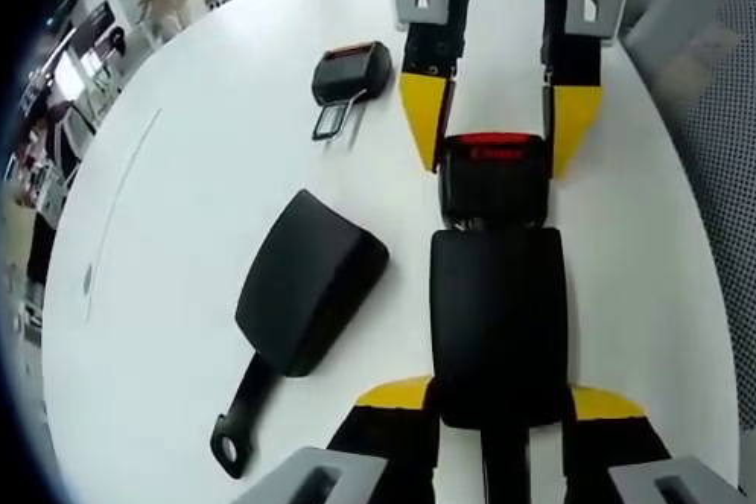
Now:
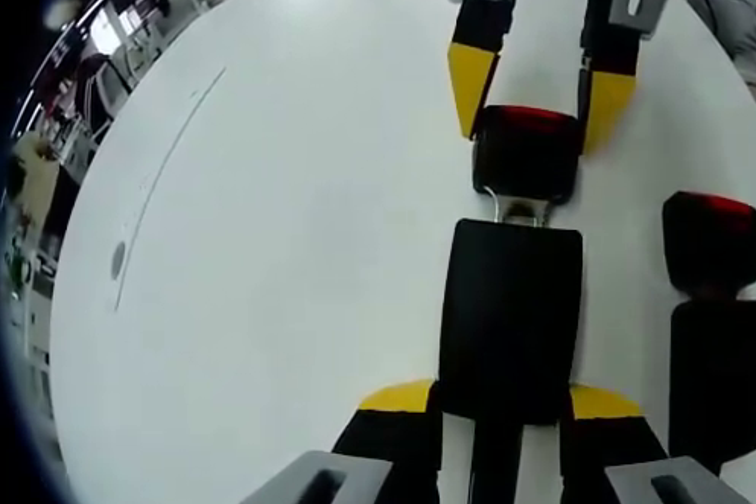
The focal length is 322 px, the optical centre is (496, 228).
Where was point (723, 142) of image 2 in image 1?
hidden
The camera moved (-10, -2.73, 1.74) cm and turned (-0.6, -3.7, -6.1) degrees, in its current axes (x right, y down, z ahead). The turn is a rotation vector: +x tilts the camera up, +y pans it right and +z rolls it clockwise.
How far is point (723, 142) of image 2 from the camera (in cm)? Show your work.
Match in image 1: hidden, so can't triangulate
Estimated depth ≈ 18.2 cm
